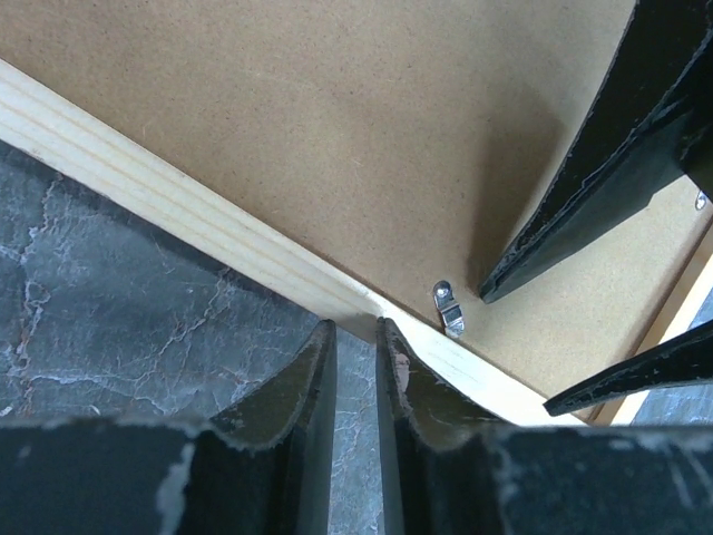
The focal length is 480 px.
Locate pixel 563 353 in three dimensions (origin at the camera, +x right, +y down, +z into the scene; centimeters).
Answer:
(8.9, 3.7, 20.5)

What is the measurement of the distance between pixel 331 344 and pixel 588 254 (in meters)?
0.130

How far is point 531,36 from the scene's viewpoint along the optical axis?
0.159m

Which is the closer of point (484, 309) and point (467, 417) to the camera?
point (467, 417)

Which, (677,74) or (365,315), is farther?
(365,315)

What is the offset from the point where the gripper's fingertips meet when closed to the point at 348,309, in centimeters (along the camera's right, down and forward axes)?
(-0.2, -0.6, -0.3)

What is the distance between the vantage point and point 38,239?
0.124 metres

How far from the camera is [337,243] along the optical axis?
14.9cm

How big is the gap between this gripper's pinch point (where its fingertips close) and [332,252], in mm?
25

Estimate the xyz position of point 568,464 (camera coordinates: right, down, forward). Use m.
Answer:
(0.014, 0.013, 0.031)

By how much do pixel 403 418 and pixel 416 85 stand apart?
10.7cm

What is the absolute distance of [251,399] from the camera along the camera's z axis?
0.281ft

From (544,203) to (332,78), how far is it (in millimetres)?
70

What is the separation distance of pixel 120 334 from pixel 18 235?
3.7 cm

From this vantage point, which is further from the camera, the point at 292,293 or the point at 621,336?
the point at 621,336

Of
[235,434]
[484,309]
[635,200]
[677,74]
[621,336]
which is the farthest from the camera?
[621,336]

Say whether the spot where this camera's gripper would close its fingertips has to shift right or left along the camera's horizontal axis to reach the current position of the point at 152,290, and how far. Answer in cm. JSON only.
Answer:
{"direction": "left", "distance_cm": 5.8}

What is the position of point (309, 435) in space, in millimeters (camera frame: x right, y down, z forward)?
(-7, 23, 67)

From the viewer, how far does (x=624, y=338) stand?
0.720 ft

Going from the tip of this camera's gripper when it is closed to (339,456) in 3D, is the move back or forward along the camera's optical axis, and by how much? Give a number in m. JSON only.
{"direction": "forward", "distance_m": 0.032}

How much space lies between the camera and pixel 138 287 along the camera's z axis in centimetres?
13.7

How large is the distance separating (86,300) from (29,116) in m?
0.049

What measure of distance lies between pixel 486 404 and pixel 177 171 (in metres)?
0.136

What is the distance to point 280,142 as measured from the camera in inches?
5.29

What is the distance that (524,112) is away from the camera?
165 millimetres

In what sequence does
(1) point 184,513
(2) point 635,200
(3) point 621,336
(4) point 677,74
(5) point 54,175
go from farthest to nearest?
(3) point 621,336
(2) point 635,200
(5) point 54,175
(4) point 677,74
(1) point 184,513

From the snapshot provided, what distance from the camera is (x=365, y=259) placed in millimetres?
154
